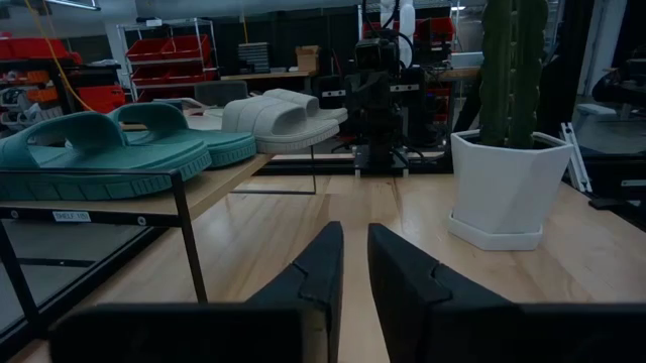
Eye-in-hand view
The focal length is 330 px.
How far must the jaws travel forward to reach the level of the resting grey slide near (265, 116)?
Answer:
357 mm
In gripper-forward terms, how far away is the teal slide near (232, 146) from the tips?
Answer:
249 mm
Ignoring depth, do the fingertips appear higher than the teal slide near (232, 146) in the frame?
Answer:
no
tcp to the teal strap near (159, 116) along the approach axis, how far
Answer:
355 mm
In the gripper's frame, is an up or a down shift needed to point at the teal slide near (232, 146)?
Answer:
down
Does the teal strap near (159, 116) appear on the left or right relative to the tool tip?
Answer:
left
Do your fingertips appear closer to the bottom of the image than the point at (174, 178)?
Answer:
yes
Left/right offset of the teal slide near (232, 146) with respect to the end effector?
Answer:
111 mm left
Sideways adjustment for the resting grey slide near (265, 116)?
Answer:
93 mm left
